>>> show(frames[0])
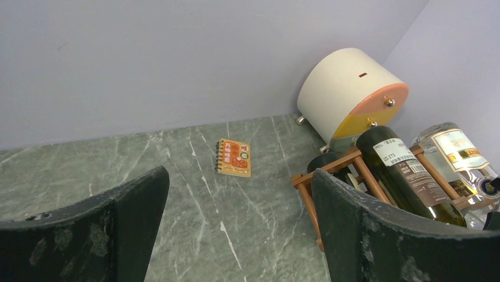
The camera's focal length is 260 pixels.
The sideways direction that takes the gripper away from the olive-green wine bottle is left.
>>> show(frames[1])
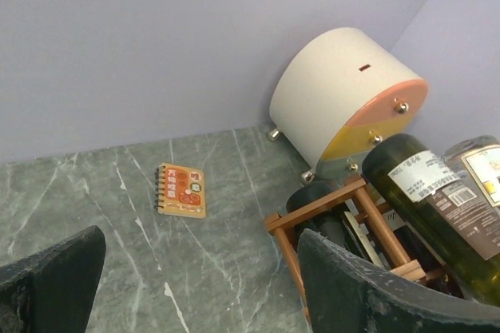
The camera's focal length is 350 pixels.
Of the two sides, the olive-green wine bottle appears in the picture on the right.
